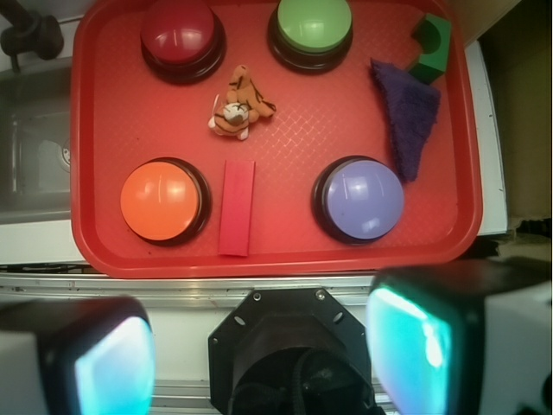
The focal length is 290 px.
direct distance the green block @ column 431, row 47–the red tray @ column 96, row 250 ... 40.2 cm
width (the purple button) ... 8.2 cm
